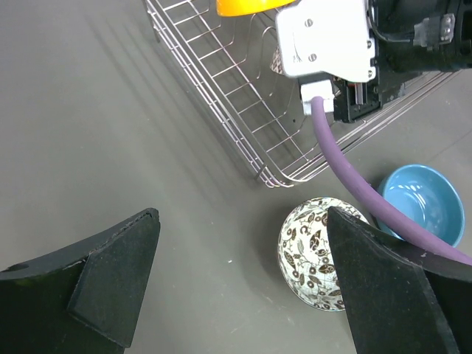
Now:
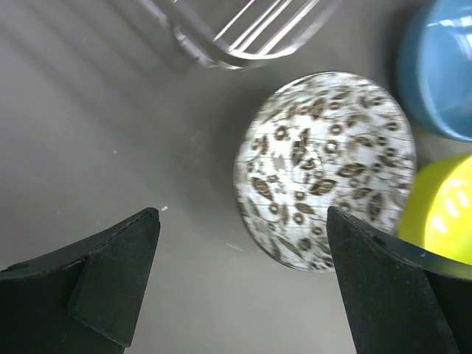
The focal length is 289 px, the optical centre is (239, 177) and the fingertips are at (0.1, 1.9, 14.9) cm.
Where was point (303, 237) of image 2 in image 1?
[312, 294]
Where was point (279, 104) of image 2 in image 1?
[304, 211]
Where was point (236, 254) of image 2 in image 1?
[267, 304]
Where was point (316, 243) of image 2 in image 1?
[320, 298]
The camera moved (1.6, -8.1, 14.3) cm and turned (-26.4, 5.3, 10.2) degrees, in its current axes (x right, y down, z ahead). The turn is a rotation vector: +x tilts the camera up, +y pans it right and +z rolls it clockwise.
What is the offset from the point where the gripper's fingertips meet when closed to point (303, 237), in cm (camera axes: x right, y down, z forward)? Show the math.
In image 1: (312, 294)
Lens distortion: small
With the camera's turn undone = (312, 294) rotated by (26.4, -5.3, -10.2) degrees = (287, 144)
Disparity in y = 144 − 237 = -93 px
Pixels from centre = 144 − 177 = -33 px
Depth = (focal length × move down − pixels from centre × move ahead) / disparity = (289 × (-8.1) − (-33) × 14.3) / (-93) = (-2340.9 − (-471.9)) / (-93) = -1869 / (-93) = 20.1 cm
Right of the camera = (x − centre x) × depth / focal length = (303 − 239) × 20.1 / 289 = 4.5 cm
Down from the camera = (y − centre y) × depth / focal length = (237 − 177) × 20.1 / 289 = 4.2 cm
Offset = (right, down, depth) − fingertips = (4.5, 4.2, 20.1) − (0.1, 1.9, 14.9) = (4.4, 2.3, 5.2) cm
Is that point where the fingertips would close? no
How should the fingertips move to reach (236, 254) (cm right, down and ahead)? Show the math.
In image 1: (267, 304)
Lens distortion: small
With the camera's turn undone = (267, 304) rotated by (26.4, -5.3, -10.2) degrees = (247, 160)
Disparity in y = 160 − 254 = -94 px
Pixels from centre = 160 − 177 = -17 px
Depth = (focal length × move down − pixels from centre × move ahead) / disparity = (289 × (-8.1) − (-17) × 14.3) / (-94) = (-2340.9 − (-243.1)) / (-94) = -2097.8 / (-94) = 22.3 cm
Right of the camera = (x − centre x) × depth / focal length = (236 − 239) × 22.3 / 289 = -0.2 cm
Down from the camera = (y − centre y) × depth / focal length = (254 − 177) × 22.3 / 289 = 5.9 cm
Offset = (right, down, depth) − fingertips = (-0.2, 5.9, 22.3) − (0.1, 1.9, 14.9) = (-0.3, 4.0, 7.4) cm
Is that point where the fingertips would close? no
